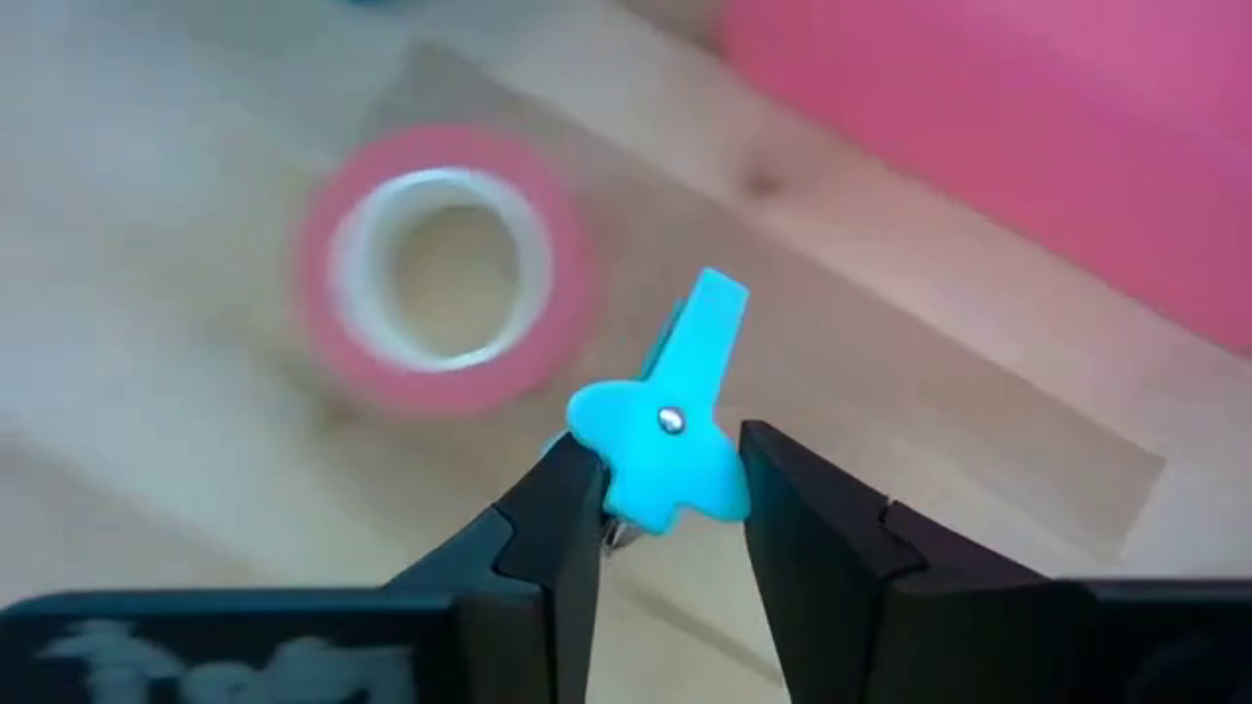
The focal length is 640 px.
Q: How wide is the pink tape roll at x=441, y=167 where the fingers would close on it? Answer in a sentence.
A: From the image, the width of the pink tape roll at x=441, y=167 is estimated at 6.1 centimeters.
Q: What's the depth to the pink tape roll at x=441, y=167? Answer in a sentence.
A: The depth of the pink tape roll at x=441, y=167 is 13.6 centimeters.
